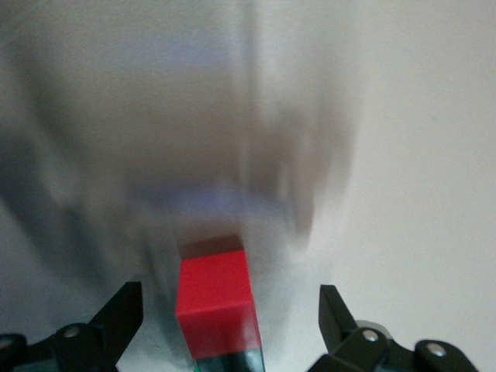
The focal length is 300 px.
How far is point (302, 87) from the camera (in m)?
0.125
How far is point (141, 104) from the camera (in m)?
0.120
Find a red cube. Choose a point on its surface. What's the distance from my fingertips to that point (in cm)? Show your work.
Where the fingertips would meet: pixel (231, 302), depth ≈ 16.4 cm
Red cube: pixel (215, 315), depth ≈ 12.9 cm
Ahead = object depth − fingertip depth = 12.9 − 16.4 = -3.5 cm
Right of the fingertips ≈ -0.5 cm
Down from the fingertips ≈ -0.8 cm
Straight-line distance = √(ahead² + right² + down²) = √((-3.5)² + (-0.5)² + (-0.8)²) = 3.6 cm
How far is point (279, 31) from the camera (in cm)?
11.3
